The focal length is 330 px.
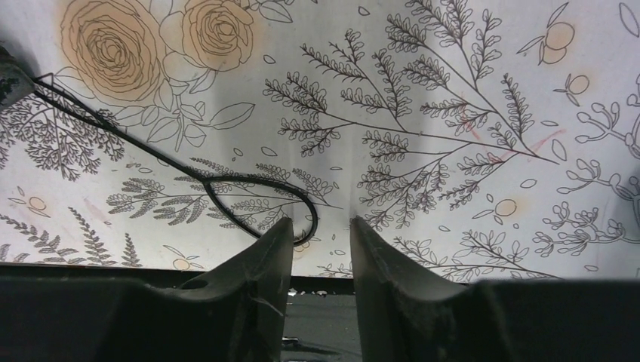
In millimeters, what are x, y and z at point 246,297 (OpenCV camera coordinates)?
(-17, 24, 70)

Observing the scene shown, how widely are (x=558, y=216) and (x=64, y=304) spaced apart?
0.17 meters

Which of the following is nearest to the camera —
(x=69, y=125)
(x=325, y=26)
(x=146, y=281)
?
(x=325, y=26)

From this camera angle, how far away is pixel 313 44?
0.12 metres

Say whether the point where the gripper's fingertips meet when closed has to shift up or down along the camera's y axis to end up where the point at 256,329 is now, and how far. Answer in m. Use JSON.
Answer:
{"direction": "down", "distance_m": 0.018}

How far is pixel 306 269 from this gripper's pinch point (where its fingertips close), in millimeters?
31

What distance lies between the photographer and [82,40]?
12.1 centimetres

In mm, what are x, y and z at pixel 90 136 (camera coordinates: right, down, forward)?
(-100, -21, 139)

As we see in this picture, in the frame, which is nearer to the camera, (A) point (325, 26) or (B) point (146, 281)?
(A) point (325, 26)

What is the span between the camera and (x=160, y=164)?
0.14 metres

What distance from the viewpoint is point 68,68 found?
0.13 m

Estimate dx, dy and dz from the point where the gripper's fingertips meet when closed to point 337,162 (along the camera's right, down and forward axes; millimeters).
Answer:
(7, -28, -11)

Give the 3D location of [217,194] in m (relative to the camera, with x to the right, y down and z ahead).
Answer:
(-0.048, 0.005, 0.149)

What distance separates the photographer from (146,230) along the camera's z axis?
16.1 centimetres

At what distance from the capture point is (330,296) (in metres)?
0.17

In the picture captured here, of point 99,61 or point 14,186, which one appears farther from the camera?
point 14,186

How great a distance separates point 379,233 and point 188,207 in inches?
3.57

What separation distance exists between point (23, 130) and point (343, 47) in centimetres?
14.1

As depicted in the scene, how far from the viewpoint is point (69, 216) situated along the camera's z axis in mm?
159

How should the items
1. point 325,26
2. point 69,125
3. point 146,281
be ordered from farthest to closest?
point 146,281 > point 69,125 > point 325,26

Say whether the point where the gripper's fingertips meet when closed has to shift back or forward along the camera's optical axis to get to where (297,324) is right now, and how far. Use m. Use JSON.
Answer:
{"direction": "forward", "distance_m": 0.034}

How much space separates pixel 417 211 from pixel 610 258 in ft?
0.32

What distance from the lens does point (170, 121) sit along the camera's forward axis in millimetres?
134

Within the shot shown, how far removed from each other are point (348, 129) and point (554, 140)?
0.08 metres

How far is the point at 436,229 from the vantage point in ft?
0.50
